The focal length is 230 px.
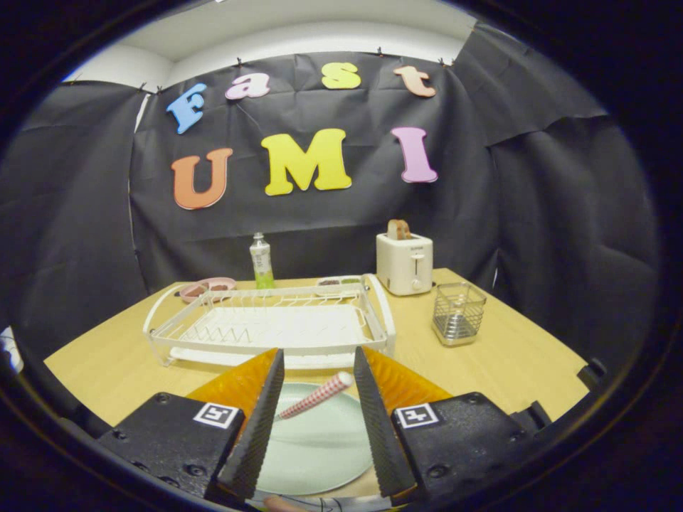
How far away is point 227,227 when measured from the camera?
2.793 feet

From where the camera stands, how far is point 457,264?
3.098ft

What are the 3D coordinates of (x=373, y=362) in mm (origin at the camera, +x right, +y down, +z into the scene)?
(20, 71, 121)

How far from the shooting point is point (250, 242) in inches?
34.44

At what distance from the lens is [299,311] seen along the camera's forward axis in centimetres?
52.3

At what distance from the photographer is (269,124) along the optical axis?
79.7 centimetres

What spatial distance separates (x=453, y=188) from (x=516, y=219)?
1.077 feet

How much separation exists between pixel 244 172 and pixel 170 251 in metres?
0.53

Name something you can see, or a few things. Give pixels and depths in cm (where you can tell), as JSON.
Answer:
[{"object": "white toaster", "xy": [404, 262], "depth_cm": 58.7}, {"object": "green-capped bottle", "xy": [262, 262], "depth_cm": 63.9}, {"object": "pale green plate", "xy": [316, 448]}, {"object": "pink dish", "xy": [200, 286]}, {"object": "small tray", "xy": [339, 281]}, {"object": "white dish rack", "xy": [270, 323], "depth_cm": 45.5}]

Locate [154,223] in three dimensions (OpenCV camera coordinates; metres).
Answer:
(-0.849, -0.179, 0.775)

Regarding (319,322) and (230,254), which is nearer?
(319,322)

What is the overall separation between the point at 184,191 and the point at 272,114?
55.0 centimetres

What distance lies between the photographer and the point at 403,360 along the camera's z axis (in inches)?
13.07

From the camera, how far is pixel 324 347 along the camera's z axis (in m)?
0.28

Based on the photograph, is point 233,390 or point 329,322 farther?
point 329,322

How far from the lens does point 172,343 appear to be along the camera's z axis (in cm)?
26.3

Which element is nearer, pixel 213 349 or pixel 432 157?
pixel 213 349

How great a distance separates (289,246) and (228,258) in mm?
269
